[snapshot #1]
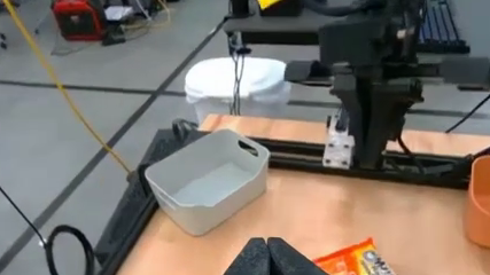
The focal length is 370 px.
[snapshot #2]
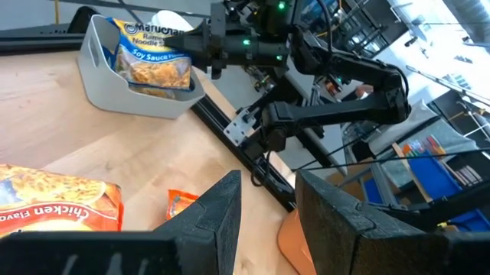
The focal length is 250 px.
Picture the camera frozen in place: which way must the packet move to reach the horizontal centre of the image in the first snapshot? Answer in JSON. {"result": "left"}
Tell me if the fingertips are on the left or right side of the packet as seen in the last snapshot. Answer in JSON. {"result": "right"}
